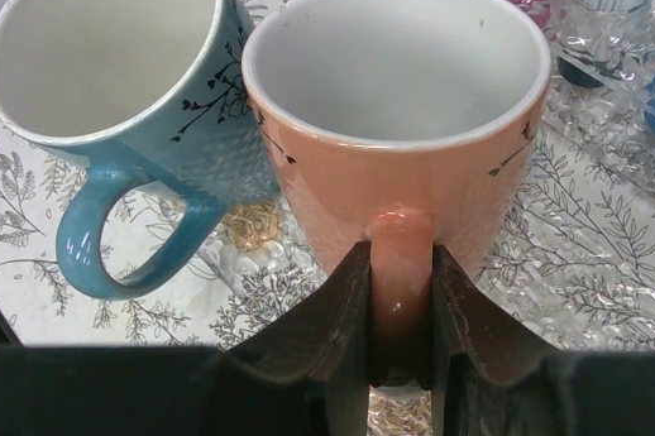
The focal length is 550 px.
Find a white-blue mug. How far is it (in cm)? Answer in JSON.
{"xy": [115, 46], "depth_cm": 21.1}
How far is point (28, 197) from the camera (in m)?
0.28
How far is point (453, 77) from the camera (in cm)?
18.0
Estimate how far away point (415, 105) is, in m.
0.19
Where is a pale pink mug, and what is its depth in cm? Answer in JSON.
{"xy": [401, 121], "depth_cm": 19.1}
